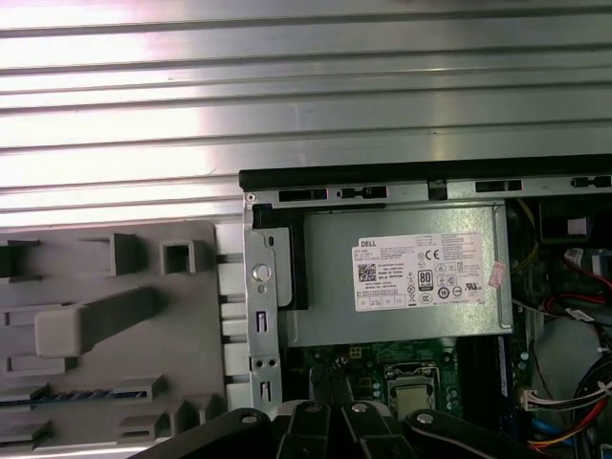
- Between the spot at pixel (124, 319) and the spot at pixel (219, 254), which is nearer the lens?
- the spot at pixel (124, 319)
- Along the viewing direction, how far away is the spot at pixel (229, 431)?
- ~9.5 cm
- quick q: the spot at pixel (220, 95) under 26 cm from the cam? True or false?
- false
- Let me check the distance from the spot at pixel (229, 431) to the spot at pixel (220, 95).
- ~35.0 cm
- the depth at the spot at pixel (482, 180)?
- ~21.5 cm
- For this image, determine the depth of the spot at pixel (440, 214).
- ~22.2 cm
